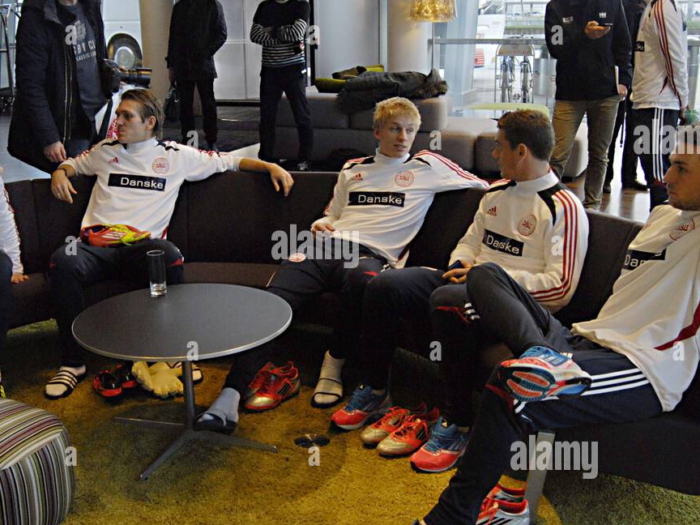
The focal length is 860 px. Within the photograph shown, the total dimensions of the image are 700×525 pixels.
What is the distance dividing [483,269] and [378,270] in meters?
0.71

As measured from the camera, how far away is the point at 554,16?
17.5 feet

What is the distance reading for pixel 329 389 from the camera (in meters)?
3.28

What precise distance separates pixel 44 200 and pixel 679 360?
9.11ft

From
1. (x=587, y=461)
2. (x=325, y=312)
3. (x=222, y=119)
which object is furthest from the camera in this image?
(x=222, y=119)

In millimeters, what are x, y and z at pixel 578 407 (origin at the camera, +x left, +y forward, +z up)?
(-594, 2254, -378)

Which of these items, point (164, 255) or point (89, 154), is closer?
point (164, 255)

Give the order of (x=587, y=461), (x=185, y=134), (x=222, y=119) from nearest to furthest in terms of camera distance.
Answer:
1. (x=587, y=461)
2. (x=185, y=134)
3. (x=222, y=119)

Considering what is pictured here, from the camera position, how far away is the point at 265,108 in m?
7.29

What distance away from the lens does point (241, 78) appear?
11.8 meters

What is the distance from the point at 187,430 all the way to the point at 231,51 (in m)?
9.55

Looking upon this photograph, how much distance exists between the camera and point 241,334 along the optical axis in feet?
8.91

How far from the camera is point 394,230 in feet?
11.4

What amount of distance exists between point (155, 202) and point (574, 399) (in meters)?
2.20

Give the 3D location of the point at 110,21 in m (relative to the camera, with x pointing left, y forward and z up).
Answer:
(3.65, 13.02, 3.67)

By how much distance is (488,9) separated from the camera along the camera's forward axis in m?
10.9

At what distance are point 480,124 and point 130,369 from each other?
16.1 feet

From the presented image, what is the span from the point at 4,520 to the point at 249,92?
10.0 meters

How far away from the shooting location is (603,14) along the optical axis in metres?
5.22

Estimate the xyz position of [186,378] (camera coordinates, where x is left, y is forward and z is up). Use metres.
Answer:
(0.56, 2.90, -0.40)

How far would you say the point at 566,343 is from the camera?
2542 millimetres

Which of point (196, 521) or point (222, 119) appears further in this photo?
point (222, 119)

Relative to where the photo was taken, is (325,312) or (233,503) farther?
(325,312)
